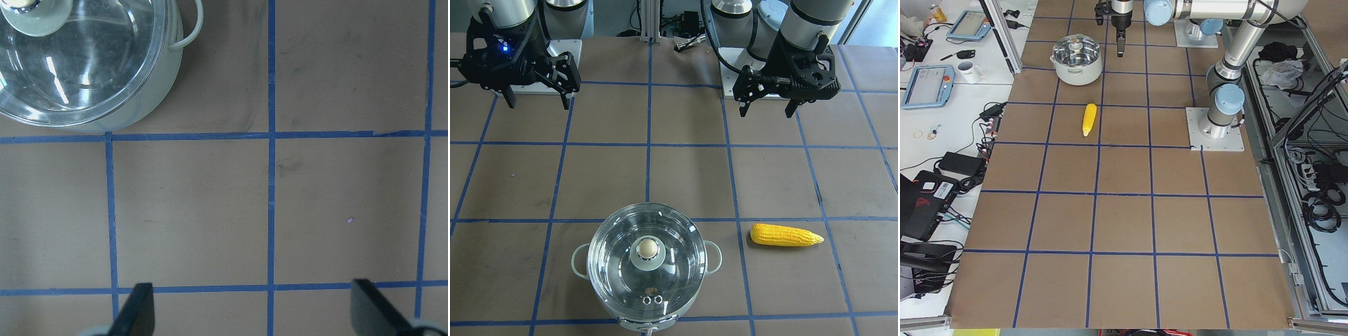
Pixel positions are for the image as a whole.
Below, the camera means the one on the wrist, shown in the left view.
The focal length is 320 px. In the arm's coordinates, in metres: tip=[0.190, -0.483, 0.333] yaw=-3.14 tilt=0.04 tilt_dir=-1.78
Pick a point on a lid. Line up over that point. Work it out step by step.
Lid: at (90, 69)
Going straight down, the gripper lands at: (232, 195)
Offset right in the image ~ -0.176 m
Offset up in the image ~ 0.171 m
Image right, in the arm's axes = (cos(yaw), sin(yaw)) = (cos(-3.14), sin(-3.14)) = (-1.000, -0.002)
Image up, in the arm's axes = (-sin(yaw), cos(yaw)) = (0.002, -1.000)
Move = offset right * image right + offset up * image up = -0.176 * (-1.000, -0.002) + 0.171 * (0.002, -1.000) = (0.176, -0.171) m
New position = tip + move = (0.190, -0.483) + (0.176, -0.171) = (0.366, -0.654) m
Length of the move = sqrt(0.176**2 + (-0.171)**2) = 0.245 m
Lined up already (within 0.02 m)? 0.245 >= 0.02, so no
